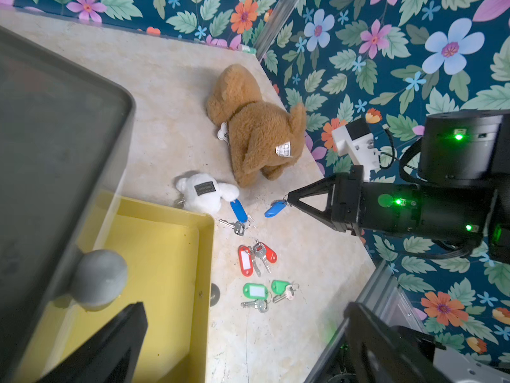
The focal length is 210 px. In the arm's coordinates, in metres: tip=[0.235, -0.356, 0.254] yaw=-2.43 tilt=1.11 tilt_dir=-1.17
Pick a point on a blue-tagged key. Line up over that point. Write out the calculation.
Blue-tagged key: pixel (236, 206)
Going straight down, the gripper lands at: (149, 327)
Error right in the picture ≈ 0.116 m
Error up in the picture ≈ 0.191 m
Picture right, in the arm's axes = (cos(yaw), sin(yaw)) = (cos(-2.43), sin(-2.43)) = (-0.757, -0.653)
Picture up, in the arm's axes = (-sin(yaw), cos(yaw)) = (0.653, -0.757)
Move = error right × picture right + error up × picture up = 0.116 × (-0.757, -0.653) + 0.191 × (0.653, -0.757) = (0.037, -0.220) m
New position = tip + move = (0.235, -0.356) + (0.037, -0.220) = (0.272, -0.576) m
Length of the move = √(0.037² + (-0.220)²) = 0.223 m
Lined up before moving (within 0.02 m)? 0.223 ≥ 0.02, so no
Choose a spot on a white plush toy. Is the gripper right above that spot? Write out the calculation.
White plush toy: pixel (202, 192)
Going straight down, the gripper lands at: (149, 327)
Error right in the picture ≈ 0.034 m
Error up in the picture ≈ 0.176 m
Picture right, in the arm's axes = (cos(yaw), sin(yaw)) = (cos(-2.43), sin(-2.43)) = (-0.757, -0.653)
Picture up, in the arm's axes = (-sin(yaw), cos(yaw)) = (0.653, -0.757)
Move = error right × picture right + error up × picture up = 0.034 × (-0.757, -0.653) + 0.176 × (0.653, -0.757) = (0.089, -0.155) m
New position = tip + move = (0.235, -0.356) + (0.089, -0.155) = (0.324, -0.511) m
Length of the move = √(0.089² + (-0.155)²) = 0.179 m
Lined up (within 0.02 m)? 0.179 ≥ 0.02, so no
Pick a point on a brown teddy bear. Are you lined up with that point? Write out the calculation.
Brown teddy bear: pixel (262, 126)
Going straight down, the gripper lands at: (149, 327)
Error right in the picture ≈ 0.098 m
Error up in the picture ≈ 0.280 m
Picture right, in the arm's axes = (cos(yaw), sin(yaw)) = (cos(-2.43), sin(-2.43)) = (-0.757, -0.653)
Picture up, in the arm's axes = (-sin(yaw), cos(yaw)) = (0.653, -0.757)
Move = error right × picture right + error up × picture up = 0.098 × (-0.757, -0.653) + 0.280 × (0.653, -0.757) = (0.109, -0.276) m
New position = tip + move = (0.235, -0.356) + (0.109, -0.276) = (0.344, -0.632) m
Length of the move = √(0.109² + (-0.276)²) = 0.297 m
Lined up (within 0.02 m)? 0.297 ≥ 0.02, so no
